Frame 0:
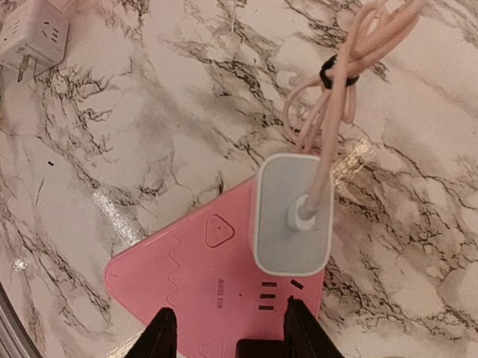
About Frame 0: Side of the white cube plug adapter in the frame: left.
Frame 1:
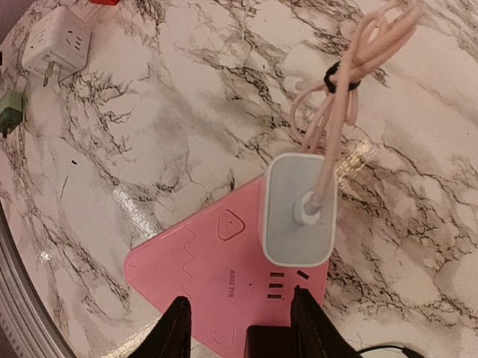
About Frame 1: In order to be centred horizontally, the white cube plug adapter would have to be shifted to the right.
